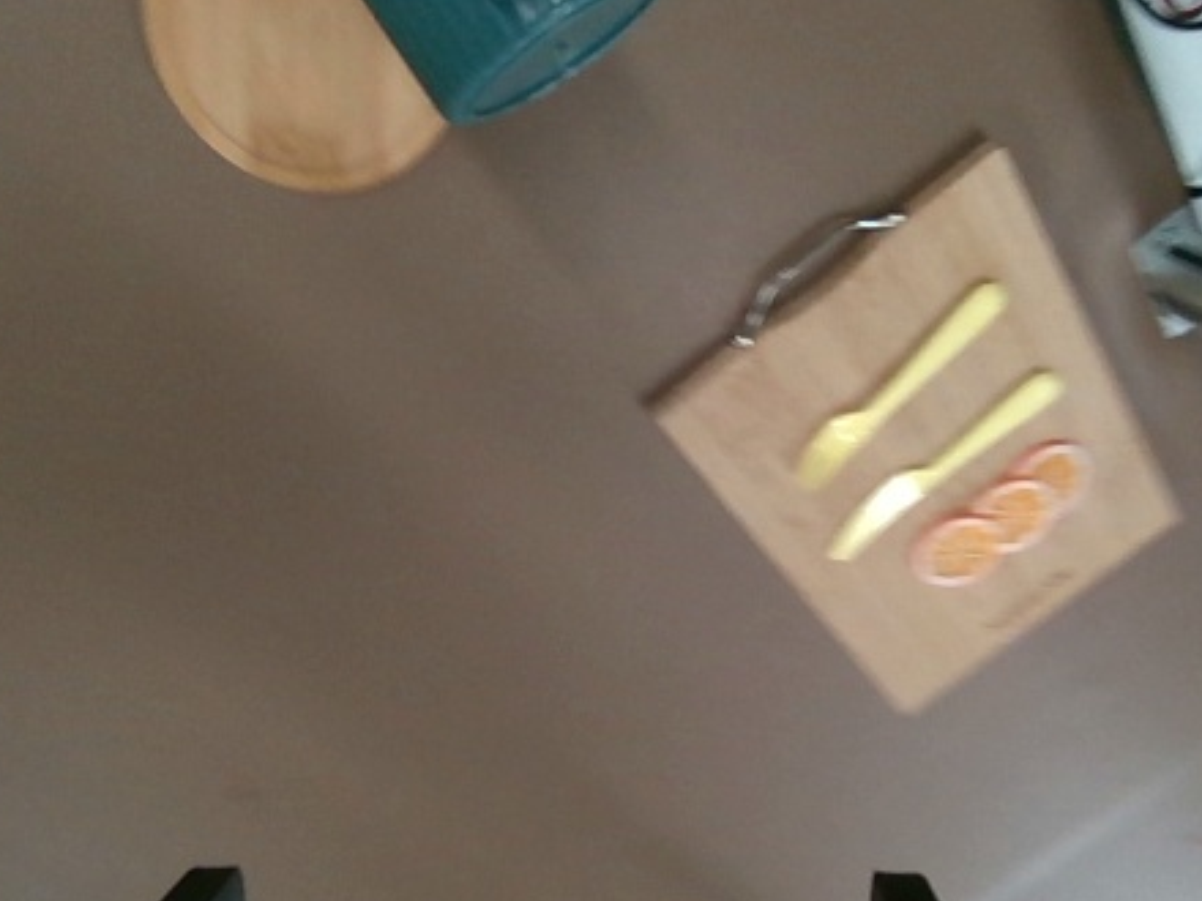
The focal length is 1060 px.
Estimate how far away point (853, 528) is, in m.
0.681
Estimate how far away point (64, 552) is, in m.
0.571
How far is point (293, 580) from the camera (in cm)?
61.5
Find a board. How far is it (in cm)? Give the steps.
Pixel: (752, 405)
Opposite edges: (777, 565), (1089, 327)
Apparent size = √((1089 - 777)² + (565 - 327)²) = 392 px
Physical size ≈ 24.2 cm
Distance from the camera = focal length × physical size / apparent size = 1060 × 24.2 / 392 = 65.4 cm
